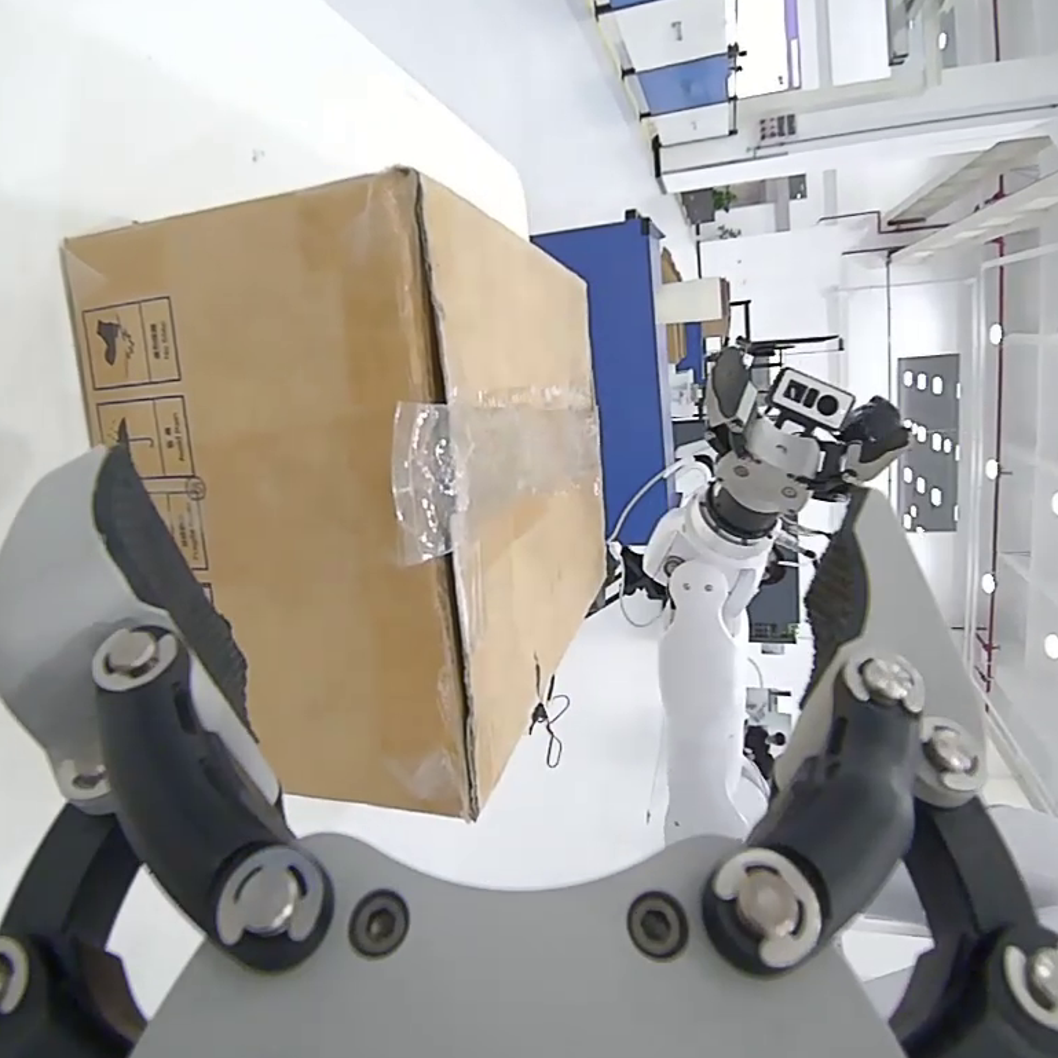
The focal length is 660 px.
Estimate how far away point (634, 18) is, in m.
4.790
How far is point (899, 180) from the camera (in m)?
7.962
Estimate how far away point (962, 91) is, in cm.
612.8
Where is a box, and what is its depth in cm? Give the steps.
Position in the image: (344, 388)
Edge pixels: (310, 190), (406, 808)
Span in pixels = sqrt((406 - 310)^2 + (808 - 190)^2) = 625 px
Physical span ≈ 23.6 cm
Depth = focal length * physical span / span in pixels = 660 * 23.6 / 625 = 24.9 cm
